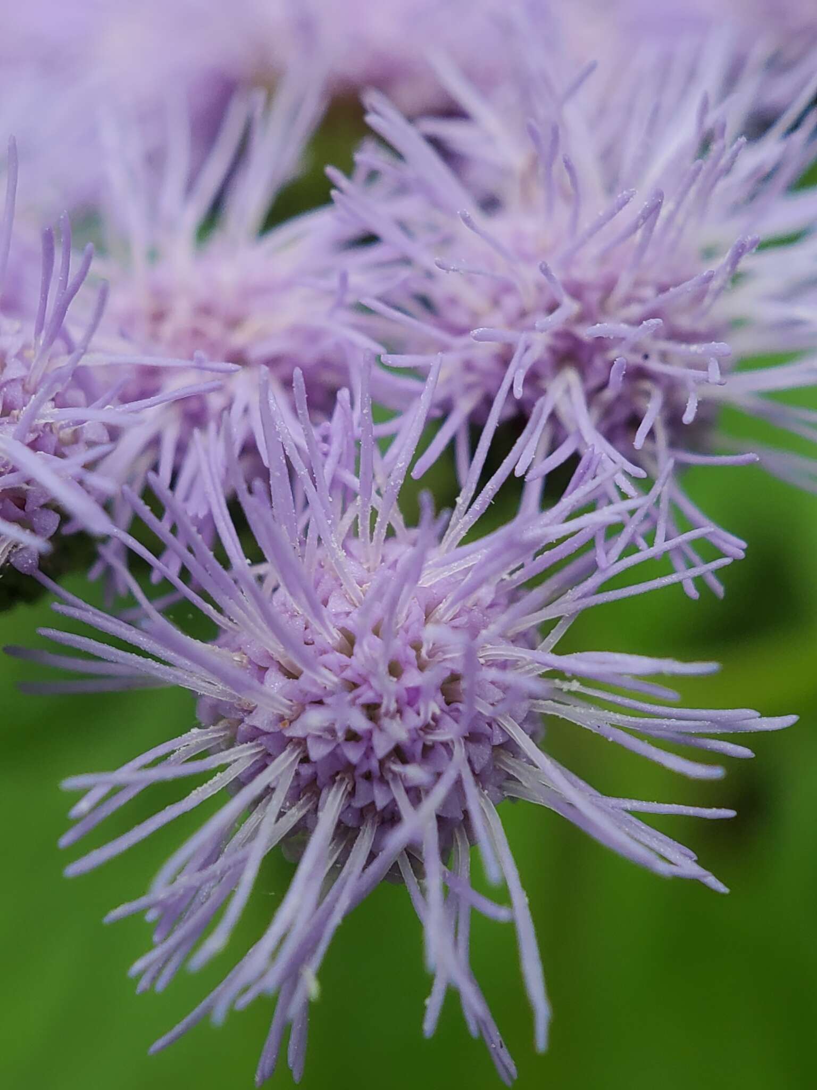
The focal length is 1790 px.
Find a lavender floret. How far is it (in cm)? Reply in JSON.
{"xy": [377, 704], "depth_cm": 2.8}
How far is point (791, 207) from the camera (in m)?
0.036
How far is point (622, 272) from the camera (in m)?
0.033
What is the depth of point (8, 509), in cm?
2.9
